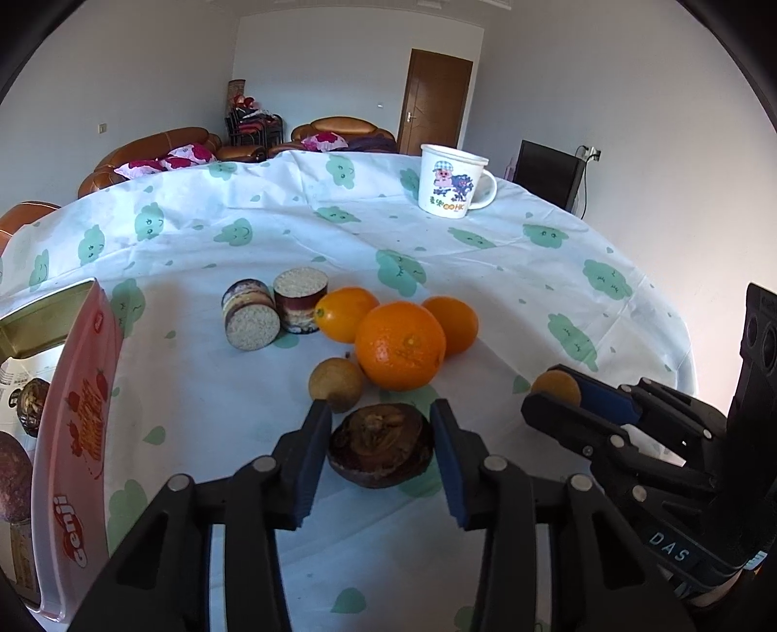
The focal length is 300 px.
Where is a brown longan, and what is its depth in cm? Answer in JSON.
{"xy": [336, 385], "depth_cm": 13.2}
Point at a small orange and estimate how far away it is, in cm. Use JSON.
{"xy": [343, 314], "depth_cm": 16.0}
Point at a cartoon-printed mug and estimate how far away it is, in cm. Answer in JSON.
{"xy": [449, 183], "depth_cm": 36.2}
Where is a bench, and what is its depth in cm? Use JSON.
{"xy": [486, 253], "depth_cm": 31.9}
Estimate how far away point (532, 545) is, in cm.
4.6
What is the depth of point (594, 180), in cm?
114.9
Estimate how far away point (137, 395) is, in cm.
12.6
